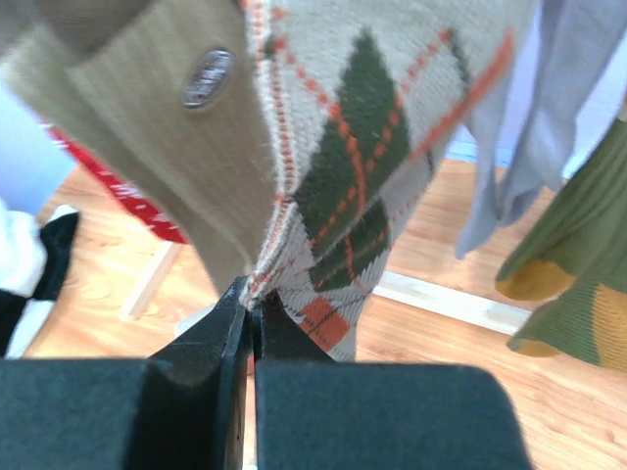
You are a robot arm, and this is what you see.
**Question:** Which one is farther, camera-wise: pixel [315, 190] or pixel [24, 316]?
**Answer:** pixel [24, 316]

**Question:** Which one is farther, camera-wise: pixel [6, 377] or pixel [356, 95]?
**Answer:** pixel [356, 95]

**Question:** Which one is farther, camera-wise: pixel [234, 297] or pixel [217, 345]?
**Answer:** pixel [234, 297]

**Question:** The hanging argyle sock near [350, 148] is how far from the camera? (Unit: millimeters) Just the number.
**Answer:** 101

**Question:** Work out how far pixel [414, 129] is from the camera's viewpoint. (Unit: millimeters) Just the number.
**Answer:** 107

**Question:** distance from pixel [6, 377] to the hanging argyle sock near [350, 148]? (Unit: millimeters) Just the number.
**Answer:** 83

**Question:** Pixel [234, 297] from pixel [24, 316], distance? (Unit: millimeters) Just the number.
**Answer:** 552

